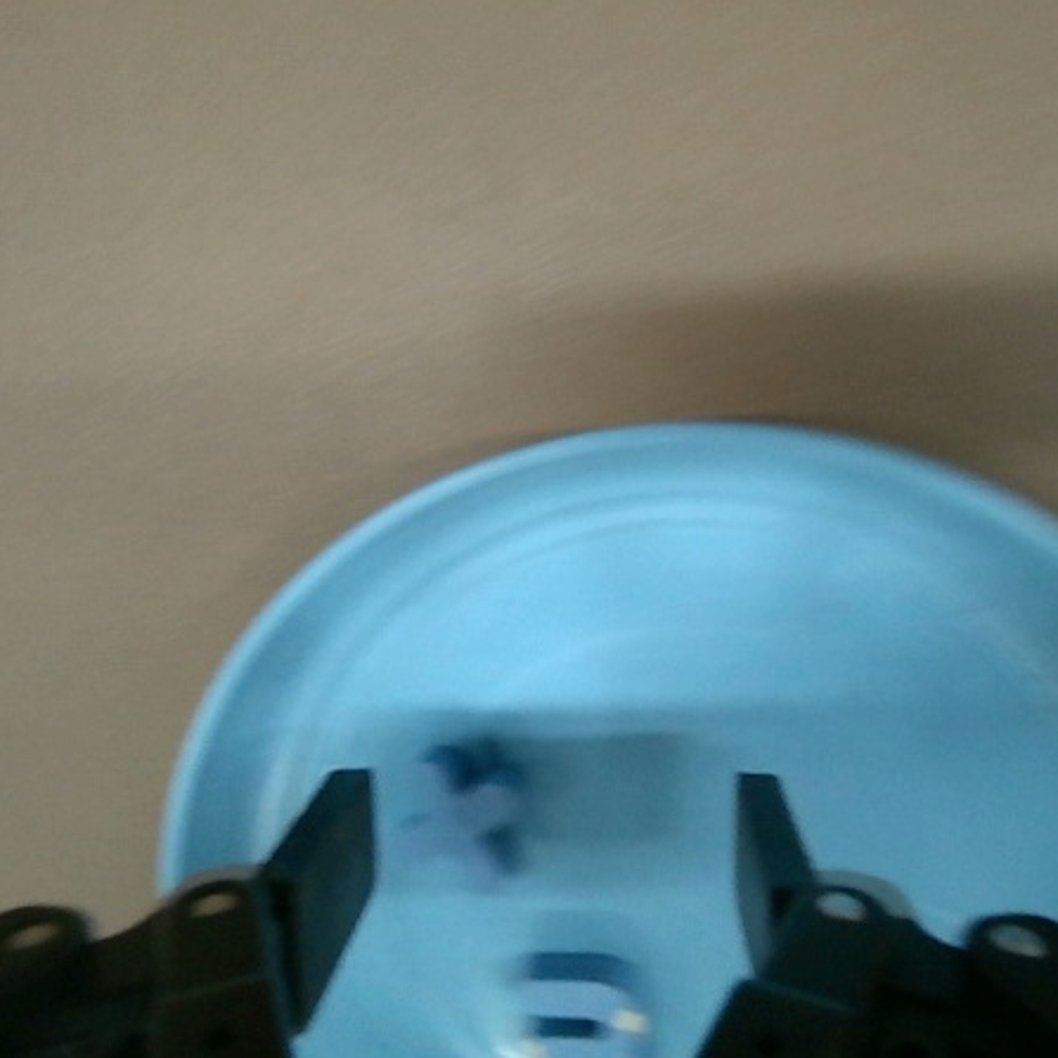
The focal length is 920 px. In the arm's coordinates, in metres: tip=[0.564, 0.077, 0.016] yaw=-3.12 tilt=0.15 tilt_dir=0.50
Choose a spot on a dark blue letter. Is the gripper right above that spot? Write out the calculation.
Dark blue letter: at (474, 786)
Going straight down, the gripper lands at: (567, 802)
Gap right in the picture ≈ -0.017 m
Gap up in the picture ≈ 0.005 m
Picture right, in the arm's axes = (cos(yaw), sin(yaw)) = (cos(-3.12), sin(-3.12)) = (-1.000, -0.022)
Picture up, in the arm's axes = (-sin(yaw), cos(yaw)) = (0.022, -1.000)
Move = gap right × picture right + gap up × picture up = -0.017 × (-1.000, -0.022) + 0.005 × (0.022, -1.000) = (0.017, -0.005) m
Target = tip + move = (0.564, 0.077) + (0.017, -0.005) = (0.581, 0.072) m
Length of the move = √(0.017² + (-0.005)²) = 0.018 m
Lined up (within 0.02 m)? 0.018 < 0.02, so yes
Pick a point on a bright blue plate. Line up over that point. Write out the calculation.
Bright blue plate: at (981, 659)
Going straight down, the gripper lands at: (567, 802)
Gap right in the picture ≈ 0.077 m
Gap up in the picture ≈ 0.032 m
Picture right, in the arm's axes = (cos(yaw), sin(yaw)) = (cos(-3.12), sin(-3.12)) = (-1.000, -0.022)
Picture up, in the arm's axes = (-sin(yaw), cos(yaw)) = (0.022, -1.000)
Move = gap right × picture right + gap up × picture up = 0.077 × (-1.000, -0.022) + 0.032 × (0.022, -1.000) = (-0.076, -0.034) m
Target = tip + move = (0.564, 0.077) + (-0.076, -0.034) = (0.488, 0.043) m
Length of the move = √((-0.076)² + (-0.034)²) = 0.083 m
Lined up already (within 0.02 m)? 0.083 ≥ 0.02, so no
